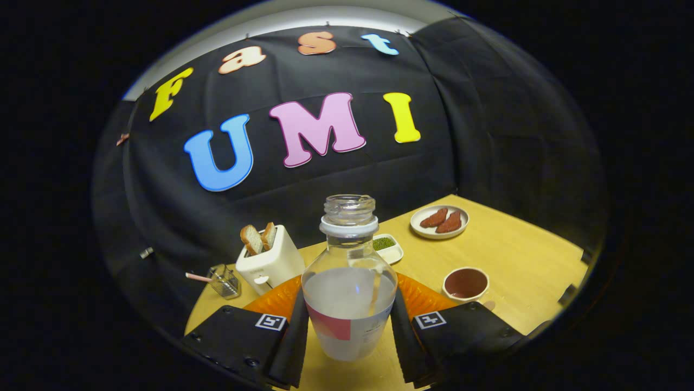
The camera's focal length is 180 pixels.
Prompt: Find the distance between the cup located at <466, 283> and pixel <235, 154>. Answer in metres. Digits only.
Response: 0.797

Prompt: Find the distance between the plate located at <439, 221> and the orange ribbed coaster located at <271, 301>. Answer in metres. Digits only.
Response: 0.564

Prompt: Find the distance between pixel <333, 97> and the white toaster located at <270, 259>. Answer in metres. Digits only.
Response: 0.703

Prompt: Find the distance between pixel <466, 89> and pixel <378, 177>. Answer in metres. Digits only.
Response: 0.852

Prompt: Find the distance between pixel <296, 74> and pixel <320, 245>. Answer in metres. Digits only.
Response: 0.840

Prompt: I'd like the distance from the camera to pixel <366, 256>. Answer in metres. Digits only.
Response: 0.101

